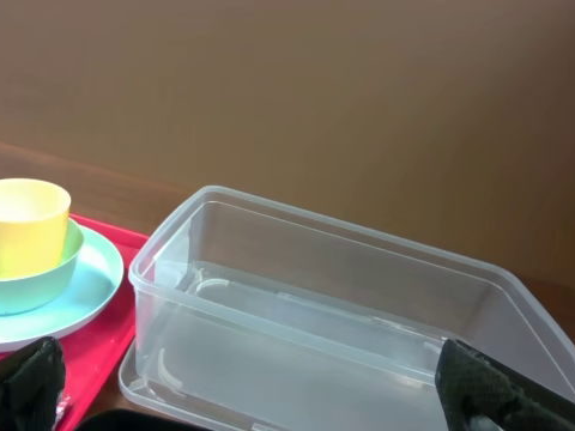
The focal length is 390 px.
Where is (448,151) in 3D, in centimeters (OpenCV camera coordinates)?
(22.0, -8.8, 55.6)

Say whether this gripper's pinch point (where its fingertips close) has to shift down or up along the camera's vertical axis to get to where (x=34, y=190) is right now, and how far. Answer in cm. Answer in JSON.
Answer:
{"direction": "up", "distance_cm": 5.6}

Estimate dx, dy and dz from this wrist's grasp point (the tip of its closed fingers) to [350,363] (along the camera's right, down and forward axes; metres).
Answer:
(0.046, 0.053, 0.140)

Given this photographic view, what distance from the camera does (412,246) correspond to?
39.1cm

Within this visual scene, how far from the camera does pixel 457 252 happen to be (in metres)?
0.622

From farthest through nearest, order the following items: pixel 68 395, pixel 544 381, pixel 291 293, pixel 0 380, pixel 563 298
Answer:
1. pixel 563 298
2. pixel 291 293
3. pixel 544 381
4. pixel 68 395
5. pixel 0 380

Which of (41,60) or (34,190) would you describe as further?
(41,60)

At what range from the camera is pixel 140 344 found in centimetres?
28.0

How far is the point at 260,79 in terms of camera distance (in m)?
0.534

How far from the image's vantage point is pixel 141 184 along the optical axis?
58.8 cm

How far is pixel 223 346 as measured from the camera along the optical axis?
29.1cm

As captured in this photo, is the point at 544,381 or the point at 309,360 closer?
the point at 309,360

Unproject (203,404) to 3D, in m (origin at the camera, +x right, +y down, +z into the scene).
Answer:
(-0.063, 0.141, 0.285)

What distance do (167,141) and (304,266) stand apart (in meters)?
0.311

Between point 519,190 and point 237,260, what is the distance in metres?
0.414

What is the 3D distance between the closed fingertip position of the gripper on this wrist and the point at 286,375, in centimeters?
26.2

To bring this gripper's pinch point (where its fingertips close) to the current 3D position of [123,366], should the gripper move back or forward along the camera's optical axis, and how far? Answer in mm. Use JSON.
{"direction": "forward", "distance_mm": 189}

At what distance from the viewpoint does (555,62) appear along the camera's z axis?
0.502 m

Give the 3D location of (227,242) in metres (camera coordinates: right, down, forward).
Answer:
(-0.065, 0.029, 0.412)

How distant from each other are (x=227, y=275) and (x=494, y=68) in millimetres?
418

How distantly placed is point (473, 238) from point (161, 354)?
19.38 inches

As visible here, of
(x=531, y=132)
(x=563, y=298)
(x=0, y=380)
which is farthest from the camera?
(x=563, y=298)

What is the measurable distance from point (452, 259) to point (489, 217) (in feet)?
0.822

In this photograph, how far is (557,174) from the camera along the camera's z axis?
559mm

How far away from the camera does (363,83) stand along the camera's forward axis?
1.727ft

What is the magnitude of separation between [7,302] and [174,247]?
0.447 feet
